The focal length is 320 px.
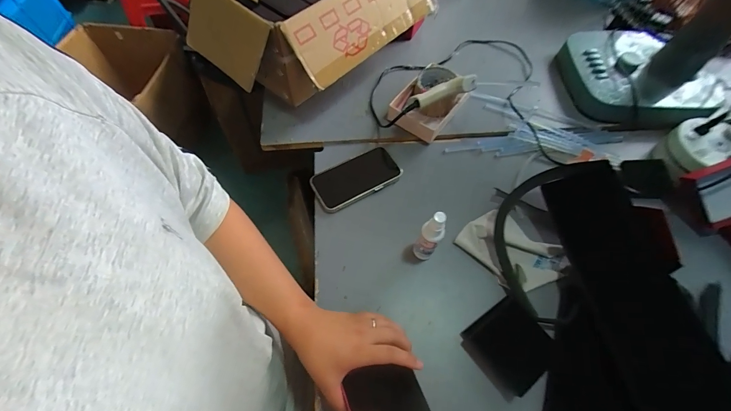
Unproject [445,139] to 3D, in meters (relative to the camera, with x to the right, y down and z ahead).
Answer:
(0.153, -0.126, 0.610)

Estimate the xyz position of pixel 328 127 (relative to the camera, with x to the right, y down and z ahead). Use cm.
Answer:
(-7.2, -15.2, 62.3)

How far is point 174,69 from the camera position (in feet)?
4.195

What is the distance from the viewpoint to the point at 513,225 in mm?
511

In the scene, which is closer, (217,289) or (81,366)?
(81,366)

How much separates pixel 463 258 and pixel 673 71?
599 millimetres

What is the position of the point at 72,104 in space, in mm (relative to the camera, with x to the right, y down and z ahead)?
(-193, -67, 212)

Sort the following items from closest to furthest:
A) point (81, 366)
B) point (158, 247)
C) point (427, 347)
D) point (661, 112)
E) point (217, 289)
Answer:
1. point (81, 366)
2. point (158, 247)
3. point (217, 289)
4. point (427, 347)
5. point (661, 112)

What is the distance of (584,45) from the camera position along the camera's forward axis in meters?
0.674

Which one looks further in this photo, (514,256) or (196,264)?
(514,256)

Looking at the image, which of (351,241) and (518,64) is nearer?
(351,241)

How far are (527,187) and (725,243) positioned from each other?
34.7 cm

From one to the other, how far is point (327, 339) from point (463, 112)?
1.584 feet

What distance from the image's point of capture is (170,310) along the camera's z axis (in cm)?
21.1

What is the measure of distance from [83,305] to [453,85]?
1.732 ft

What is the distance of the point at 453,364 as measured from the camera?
1.384 feet

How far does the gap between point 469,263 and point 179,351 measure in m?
0.394

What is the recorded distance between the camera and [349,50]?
0.552 m

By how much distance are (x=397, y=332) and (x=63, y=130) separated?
1.198ft

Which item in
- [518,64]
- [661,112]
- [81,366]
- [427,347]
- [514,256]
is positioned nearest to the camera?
[81,366]

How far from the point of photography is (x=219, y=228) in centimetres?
36.7

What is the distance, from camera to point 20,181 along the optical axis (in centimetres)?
17.2

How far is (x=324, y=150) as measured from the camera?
585 millimetres
